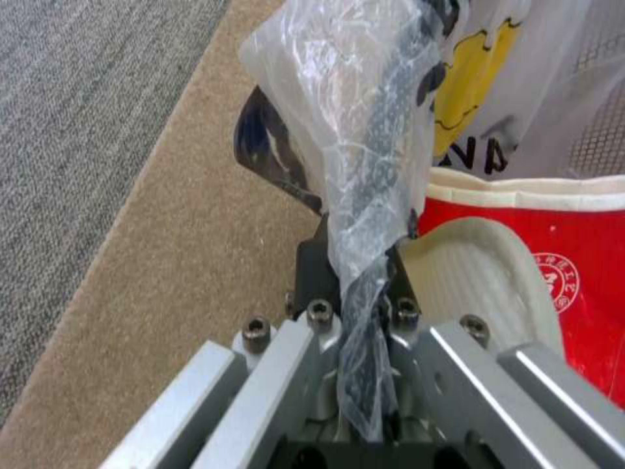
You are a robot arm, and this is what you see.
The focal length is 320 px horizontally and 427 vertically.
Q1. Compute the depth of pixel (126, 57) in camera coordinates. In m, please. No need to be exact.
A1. 0.41

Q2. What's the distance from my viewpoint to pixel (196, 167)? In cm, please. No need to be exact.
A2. 37

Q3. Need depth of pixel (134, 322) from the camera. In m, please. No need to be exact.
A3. 0.30

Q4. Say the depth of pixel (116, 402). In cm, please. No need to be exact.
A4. 28

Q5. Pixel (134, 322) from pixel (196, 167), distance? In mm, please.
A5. 145

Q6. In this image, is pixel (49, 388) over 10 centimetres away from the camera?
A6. yes

